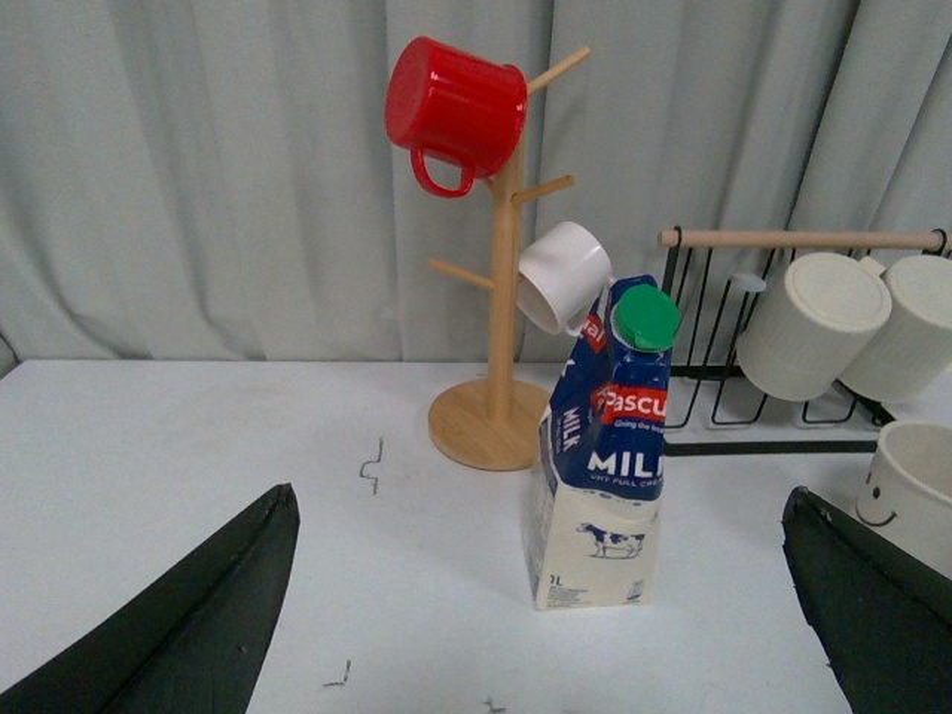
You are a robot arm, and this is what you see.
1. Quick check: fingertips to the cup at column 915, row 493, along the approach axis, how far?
Around 193 millimetres forward.
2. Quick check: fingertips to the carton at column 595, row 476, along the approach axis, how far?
Around 157 millimetres forward.
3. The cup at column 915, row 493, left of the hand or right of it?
Right, I think.
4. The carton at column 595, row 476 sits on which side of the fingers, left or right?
That's right.
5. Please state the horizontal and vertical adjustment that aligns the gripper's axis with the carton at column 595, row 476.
You'd move 52 millimetres right and 131 millimetres down.
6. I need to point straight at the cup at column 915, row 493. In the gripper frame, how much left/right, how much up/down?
It's 258 millimetres right and 175 millimetres down.
